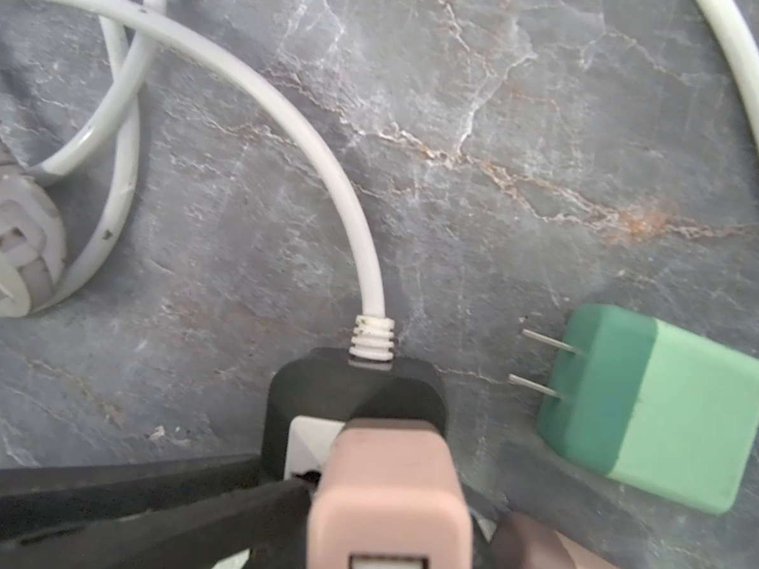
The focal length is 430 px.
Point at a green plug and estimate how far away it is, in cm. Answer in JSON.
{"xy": [654, 401], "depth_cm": 11.1}
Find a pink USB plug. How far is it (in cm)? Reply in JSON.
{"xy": [387, 566], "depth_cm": 6.6}
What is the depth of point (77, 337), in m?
0.154
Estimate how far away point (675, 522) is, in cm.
13.5
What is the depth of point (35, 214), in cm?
13.6
